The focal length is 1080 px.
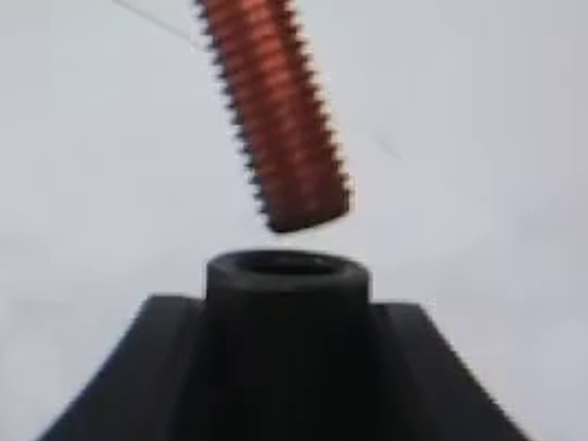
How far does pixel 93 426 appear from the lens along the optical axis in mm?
90

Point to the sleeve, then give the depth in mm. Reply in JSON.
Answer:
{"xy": [284, 435], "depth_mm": 110}

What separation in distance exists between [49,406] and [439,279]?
0.816 feet

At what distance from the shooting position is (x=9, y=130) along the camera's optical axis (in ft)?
1.79

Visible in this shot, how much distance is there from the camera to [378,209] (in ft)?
2.04

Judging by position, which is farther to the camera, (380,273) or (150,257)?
(380,273)

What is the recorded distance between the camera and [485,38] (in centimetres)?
67.7

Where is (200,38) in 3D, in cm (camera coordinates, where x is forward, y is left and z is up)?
(76.9, 6.7, 13.1)

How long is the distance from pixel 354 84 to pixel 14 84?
9.37 inches

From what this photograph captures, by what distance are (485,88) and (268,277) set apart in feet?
1.94

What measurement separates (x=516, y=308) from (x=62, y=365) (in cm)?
26.1

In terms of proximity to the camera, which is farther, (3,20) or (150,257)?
(3,20)

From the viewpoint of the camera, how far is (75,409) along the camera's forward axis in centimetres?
9.3

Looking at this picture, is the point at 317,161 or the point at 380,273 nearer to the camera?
the point at 317,161

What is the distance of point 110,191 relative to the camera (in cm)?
52.3

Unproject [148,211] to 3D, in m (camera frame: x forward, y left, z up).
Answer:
(0.518, 0.070, 0.004)

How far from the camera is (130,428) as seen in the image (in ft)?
0.30

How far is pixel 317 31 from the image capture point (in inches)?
28.78
